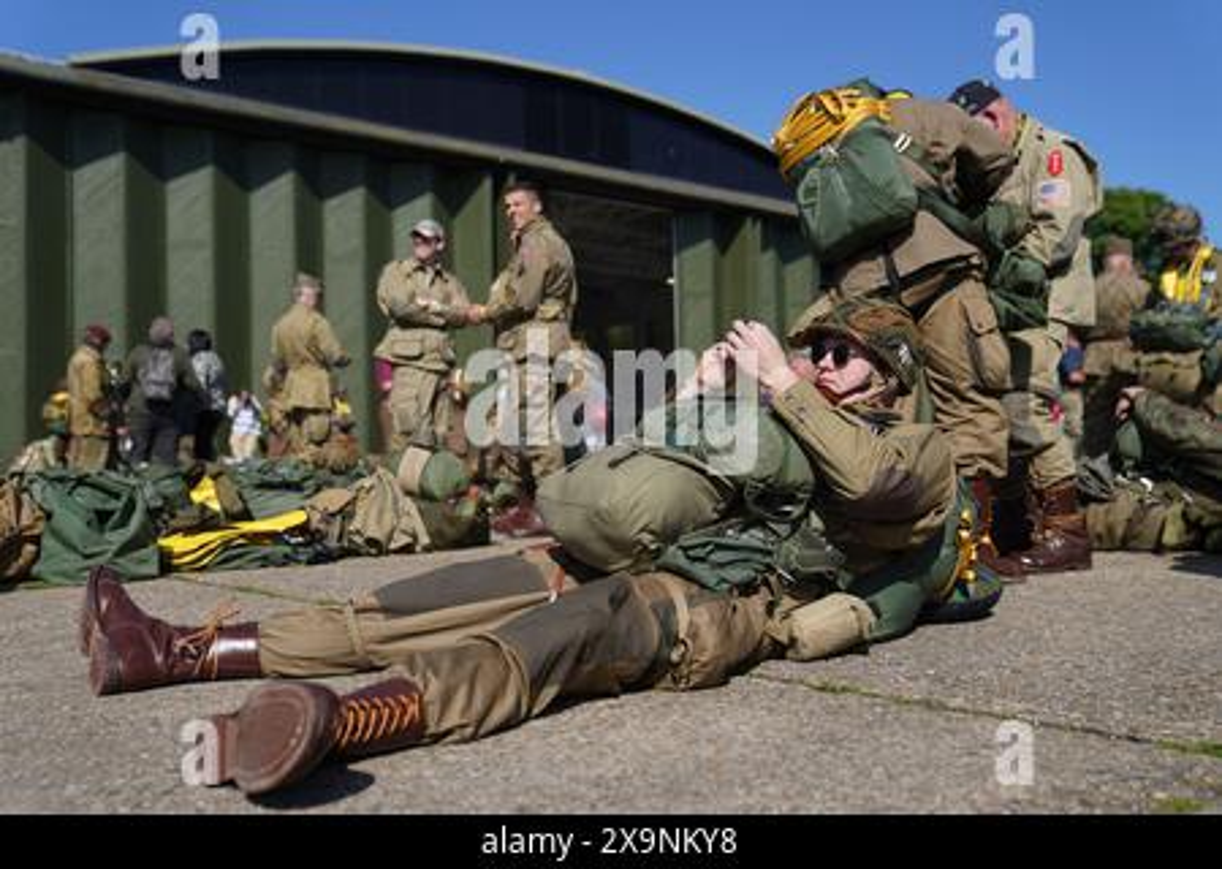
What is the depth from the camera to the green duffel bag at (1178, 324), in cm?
537.1
